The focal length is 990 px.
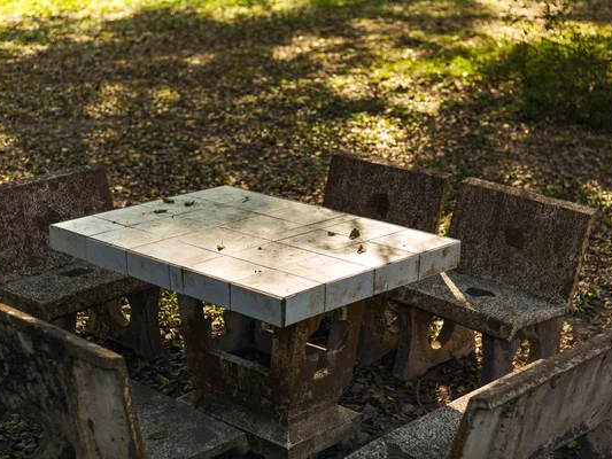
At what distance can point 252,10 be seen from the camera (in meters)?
18.5

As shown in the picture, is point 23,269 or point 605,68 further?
point 605,68

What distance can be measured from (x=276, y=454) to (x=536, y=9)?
15.8 metres

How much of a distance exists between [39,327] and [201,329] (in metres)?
1.61

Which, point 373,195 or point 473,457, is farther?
point 373,195

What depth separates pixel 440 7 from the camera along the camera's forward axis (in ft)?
63.3

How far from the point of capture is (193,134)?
11.8 metres

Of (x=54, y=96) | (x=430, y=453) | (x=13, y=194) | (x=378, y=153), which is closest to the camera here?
(x=430, y=453)

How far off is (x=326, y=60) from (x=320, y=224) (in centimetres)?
958

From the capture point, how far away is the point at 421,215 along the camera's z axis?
22.4ft

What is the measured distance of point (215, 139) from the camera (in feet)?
38.2

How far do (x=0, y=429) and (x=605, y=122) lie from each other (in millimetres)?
8545

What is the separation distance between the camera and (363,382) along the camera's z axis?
6.47 metres

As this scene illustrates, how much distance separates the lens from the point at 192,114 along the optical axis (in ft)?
41.3

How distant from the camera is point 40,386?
4.29m

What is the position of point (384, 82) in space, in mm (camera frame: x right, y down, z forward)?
(1087, -2054, 13846)

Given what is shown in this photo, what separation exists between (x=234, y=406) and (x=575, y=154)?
6853mm

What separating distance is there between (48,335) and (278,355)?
59.7 inches

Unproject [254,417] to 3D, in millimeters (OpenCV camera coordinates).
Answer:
(-291, 1056, 5599)

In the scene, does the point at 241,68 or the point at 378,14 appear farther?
the point at 378,14

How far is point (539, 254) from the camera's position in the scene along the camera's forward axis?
20.8 ft

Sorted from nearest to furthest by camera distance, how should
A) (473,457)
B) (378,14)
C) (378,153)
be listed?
(473,457) → (378,153) → (378,14)

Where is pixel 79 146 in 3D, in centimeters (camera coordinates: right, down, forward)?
(-259, -95, 1140)
